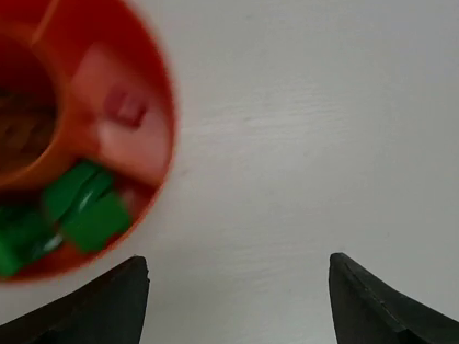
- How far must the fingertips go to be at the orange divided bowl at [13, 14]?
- Roughly 18.7 centimeters
